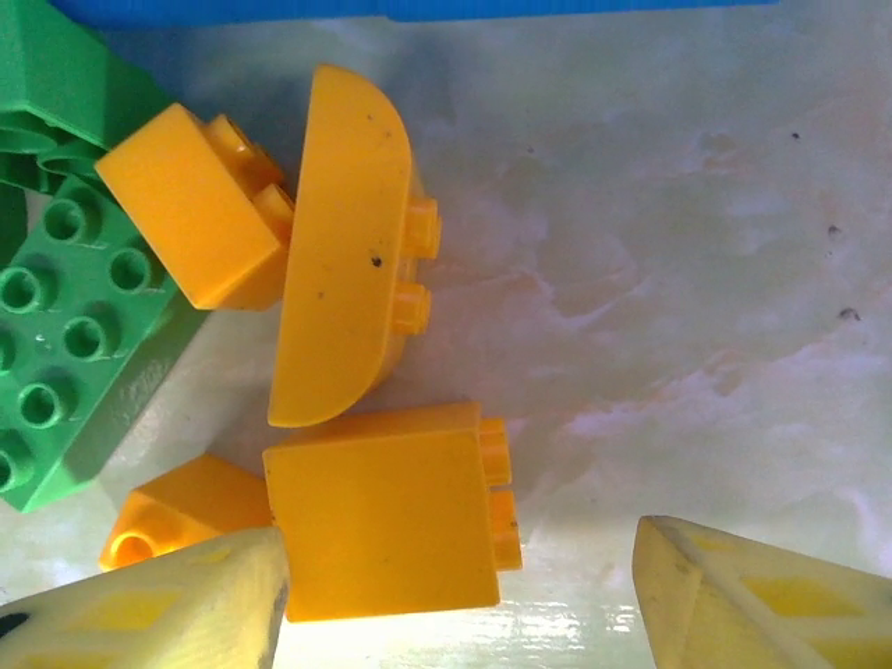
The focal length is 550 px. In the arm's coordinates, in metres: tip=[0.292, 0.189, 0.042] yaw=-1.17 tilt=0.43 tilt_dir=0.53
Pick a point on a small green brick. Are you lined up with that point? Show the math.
Small green brick: pixel (73, 101)
Spot straight below the gripper: (460, 545)
Offset right in the picture ~ -0.061 m
Offset up in the picture ~ 0.076 m
Picture right, in the arm's axes = (cos(yaw), sin(yaw)) = (cos(-1.17), sin(-1.17)) = (0.390, -0.921)
Picture up, in the arm's axes = (-sin(yaw), cos(yaw)) = (0.921, 0.390)
Move = offset right * picture right + offset up * picture up = -0.061 * (0.390, -0.921) + 0.076 * (0.921, 0.390) = (0.046, 0.086) m
Goal = tip + move = (0.292, 0.189) + (0.046, 0.086) = (0.338, 0.275) m
Length of the move = sqrt(0.046**2 + 0.086**2) = 0.098 m
Lined up (within 0.02 m)? 0.098 >= 0.02, so no
